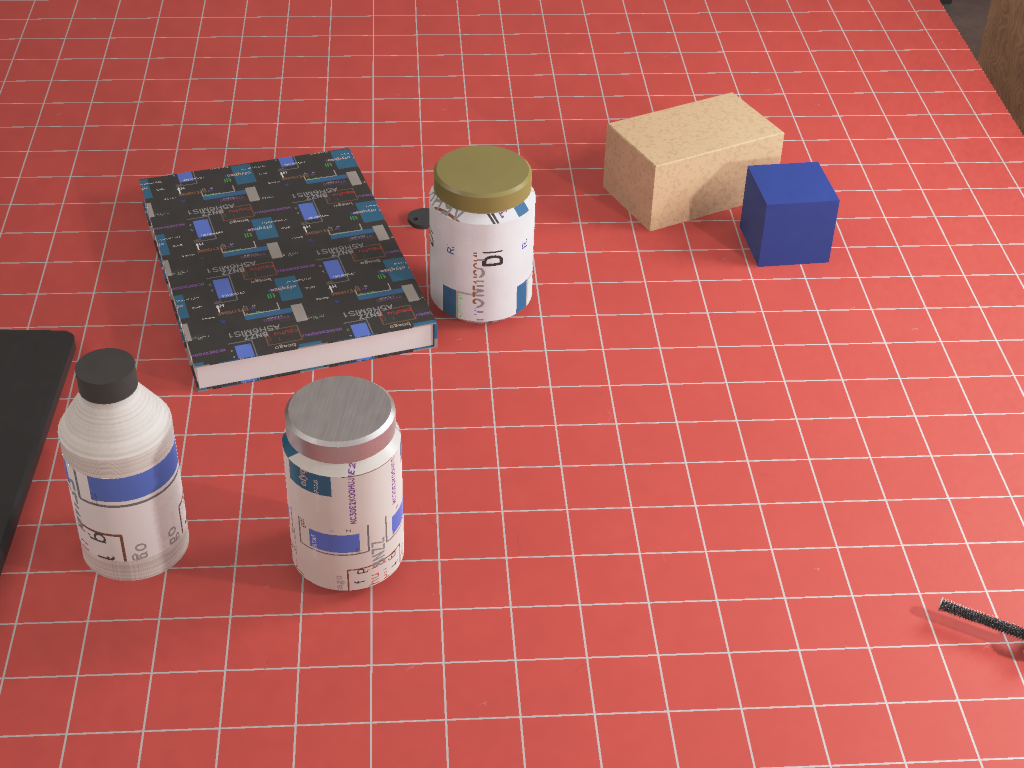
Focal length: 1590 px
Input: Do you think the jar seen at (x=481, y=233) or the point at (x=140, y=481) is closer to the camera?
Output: The point at (x=140, y=481)
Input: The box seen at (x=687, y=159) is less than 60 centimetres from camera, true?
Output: No
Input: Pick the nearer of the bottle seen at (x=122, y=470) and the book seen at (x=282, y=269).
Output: The bottle
